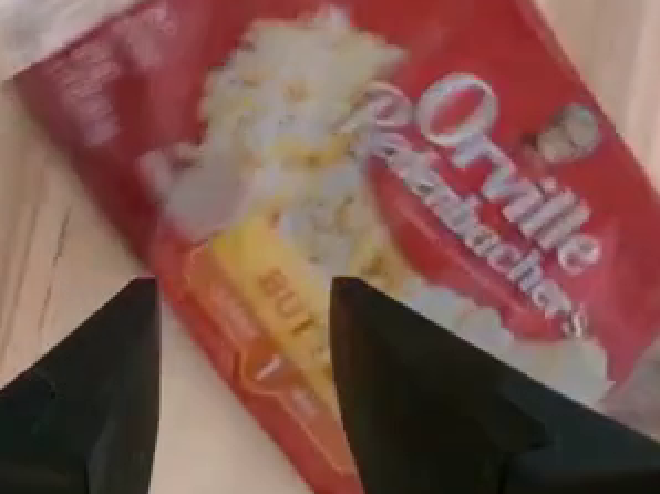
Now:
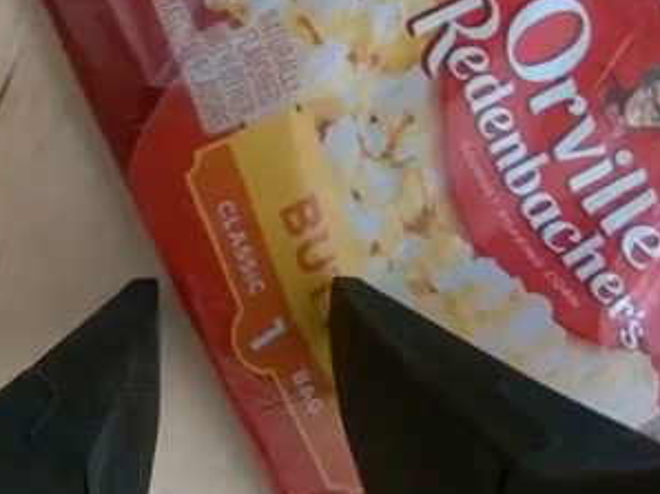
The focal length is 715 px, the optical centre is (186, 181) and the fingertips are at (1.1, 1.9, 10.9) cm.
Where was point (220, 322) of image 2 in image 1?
[231, 363]
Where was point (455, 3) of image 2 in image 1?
[367, 105]
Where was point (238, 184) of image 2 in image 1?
[221, 270]
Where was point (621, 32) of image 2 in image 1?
[521, 89]
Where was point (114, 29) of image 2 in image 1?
[120, 185]
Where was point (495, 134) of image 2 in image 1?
[426, 191]
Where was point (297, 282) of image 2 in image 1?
[281, 327]
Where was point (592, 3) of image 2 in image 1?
[489, 73]
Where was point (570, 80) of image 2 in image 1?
[483, 137]
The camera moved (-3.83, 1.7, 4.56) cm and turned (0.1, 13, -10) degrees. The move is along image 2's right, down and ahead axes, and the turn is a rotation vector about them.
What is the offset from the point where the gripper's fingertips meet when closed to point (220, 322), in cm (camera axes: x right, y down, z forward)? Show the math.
Match in image 1: (231, 363)
Lens distortion: small
Without the rotation = (231, 363) rotated by (-0.1, -13, 10) degrees = (35, 358)
Shift in x = 35 - 220 = -185 px
Pixels from centre = 35 - 186 = -151 px
Depth = (focal length · move right - pixels from centre · move ahead) / shift = (715 · (-3.83) - (-151) · 4.56) / (-185) = (-2738.45 - (-688.56)) / (-185) = -2049.89 / (-185) = 11.1 cm
Right of the camera = (x - centre x) · depth / focal length = (220 - 186) · 11.1 / 715 = 0.5 cm
Down from the camera = (y - centre y) · depth / focal length = (322 - 181) · 11.1 / 715 = 2.2 cm
Offset = (right, down, depth) - fingertips = (0.5, 2.2, 11.1) - (1.1, 1.9, 10.9) = (-0.6, 0.3, 0.2) cm
Would closing now pinch that exact spot? yes
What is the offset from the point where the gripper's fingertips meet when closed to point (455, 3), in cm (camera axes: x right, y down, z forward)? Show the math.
Match in image 1: (367, 105)
Lens distortion: small
Without the rotation = (367, 105) rotated by (-0.1, -13, 10) degrees = (212, 126)
Shift in x = 212 - 455 = -243 px
Pixels from centre = 212 - 186 = 26 px
Depth = (focal length · move right - pixels from centre · move ahead) / shift = (715 · (-3.83) - 26 · 4.56) / (-243) = (-2738.45 - 118.56) / (-243) = -2857.01 / (-243) = 11.8 cm
Right of the camera = (x - centre x) · depth / focal length = (455 - 186) · 11.8 / 715 = 4.4 cm
Down from the camera = (y - centre y) · depth / focal length = (3 - 181) · 11.8 / 715 = -2.9 cm
Offset = (right, down, depth) - fingertips = (4.4, -2.9, 11.8) - (1.1, 1.9, 10.9) = (3.3, -4.8, 0.9) cm
Would closing now pinch that exact spot? no
